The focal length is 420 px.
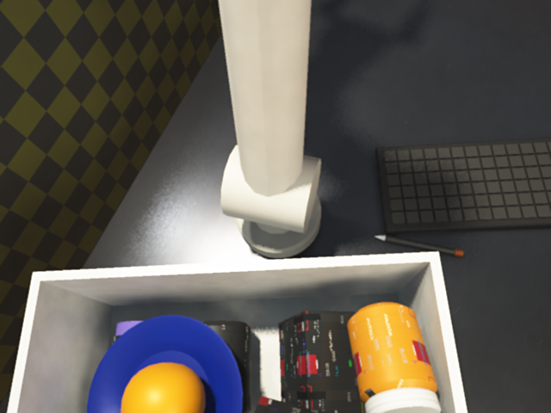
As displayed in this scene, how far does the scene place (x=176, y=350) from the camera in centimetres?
47.3

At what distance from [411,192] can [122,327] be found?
1.359 ft

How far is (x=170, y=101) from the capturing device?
1029 mm

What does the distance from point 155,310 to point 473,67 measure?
1.991 ft

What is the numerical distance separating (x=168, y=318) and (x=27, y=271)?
45.2 cm

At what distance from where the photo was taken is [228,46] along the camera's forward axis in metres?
0.33

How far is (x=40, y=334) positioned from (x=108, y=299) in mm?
119

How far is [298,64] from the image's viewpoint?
33.7cm

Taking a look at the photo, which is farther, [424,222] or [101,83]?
[101,83]

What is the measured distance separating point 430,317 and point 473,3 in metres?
0.58

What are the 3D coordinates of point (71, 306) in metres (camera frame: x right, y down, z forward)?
(-0.229, 0.113, 0.479)

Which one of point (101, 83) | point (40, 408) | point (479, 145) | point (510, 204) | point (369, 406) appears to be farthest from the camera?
point (101, 83)

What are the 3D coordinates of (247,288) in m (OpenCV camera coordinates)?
(-0.033, 0.096, 0.496)

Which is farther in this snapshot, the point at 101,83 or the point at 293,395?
the point at 101,83

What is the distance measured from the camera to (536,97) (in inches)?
25.48

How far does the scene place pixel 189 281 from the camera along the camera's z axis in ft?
1.48

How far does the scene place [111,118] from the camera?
848 millimetres

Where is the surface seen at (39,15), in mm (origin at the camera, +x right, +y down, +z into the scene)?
(-344, -279, 618)

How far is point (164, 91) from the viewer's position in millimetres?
989

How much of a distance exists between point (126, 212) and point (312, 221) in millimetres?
281

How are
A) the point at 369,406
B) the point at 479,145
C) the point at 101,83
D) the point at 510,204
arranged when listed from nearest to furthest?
the point at 369,406 < the point at 510,204 < the point at 479,145 < the point at 101,83

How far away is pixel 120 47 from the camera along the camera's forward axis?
0.80 metres

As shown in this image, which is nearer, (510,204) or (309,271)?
(309,271)
